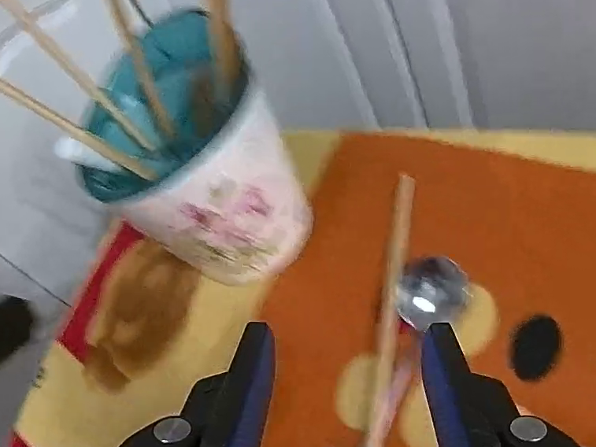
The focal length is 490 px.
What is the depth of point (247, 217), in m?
0.27
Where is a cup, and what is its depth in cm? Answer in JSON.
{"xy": [223, 201], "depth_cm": 24.9}
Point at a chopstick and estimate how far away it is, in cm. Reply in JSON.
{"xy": [385, 339], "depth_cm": 25.8}
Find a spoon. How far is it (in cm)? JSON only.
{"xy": [434, 289], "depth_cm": 24.7}
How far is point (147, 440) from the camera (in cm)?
7.3
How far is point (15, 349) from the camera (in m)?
0.14
